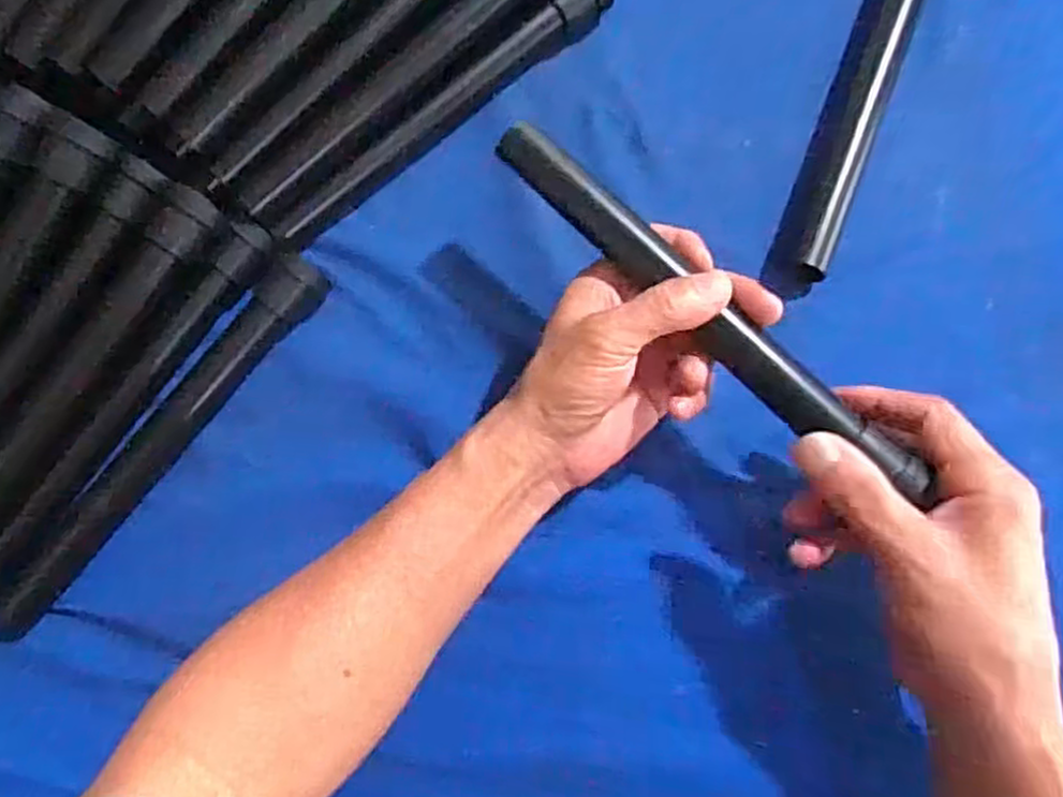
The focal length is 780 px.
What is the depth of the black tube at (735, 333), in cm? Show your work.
Edge pixels: (499, 139), (929, 508)
Actual span ≈ 26.7 cm
Span in the image = √((929 − 499)² + (508 − 139)²) = 567 px
Distance = focal length × actual span / span in the image = 780 × 26.7 / 567 = 36.7 cm
